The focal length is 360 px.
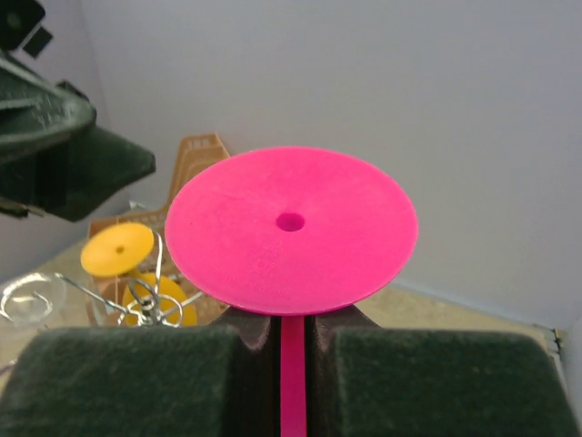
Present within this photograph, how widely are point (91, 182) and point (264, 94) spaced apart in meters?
0.611

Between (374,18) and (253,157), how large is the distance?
23.29 inches

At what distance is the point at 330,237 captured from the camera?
101 millimetres

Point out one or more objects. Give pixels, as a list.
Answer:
- yellow glass (119, 250)

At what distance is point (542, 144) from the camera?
0.596 meters

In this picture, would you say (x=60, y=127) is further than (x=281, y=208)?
Yes

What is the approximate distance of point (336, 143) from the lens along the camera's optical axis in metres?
0.747

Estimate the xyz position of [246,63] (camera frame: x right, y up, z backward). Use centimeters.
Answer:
(-10.4, 33.1, -73.6)

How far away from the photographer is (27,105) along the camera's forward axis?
165 mm

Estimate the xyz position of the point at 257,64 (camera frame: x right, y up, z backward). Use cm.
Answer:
(-8.0, 32.5, -72.7)

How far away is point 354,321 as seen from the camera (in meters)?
0.080

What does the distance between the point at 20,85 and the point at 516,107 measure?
2.161ft

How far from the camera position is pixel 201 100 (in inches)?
32.60

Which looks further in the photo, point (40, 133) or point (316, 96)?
point (316, 96)

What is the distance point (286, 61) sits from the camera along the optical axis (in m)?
0.700

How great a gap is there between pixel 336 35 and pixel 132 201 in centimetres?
80.8

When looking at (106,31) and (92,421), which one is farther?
(106,31)

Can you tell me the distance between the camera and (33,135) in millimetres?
158
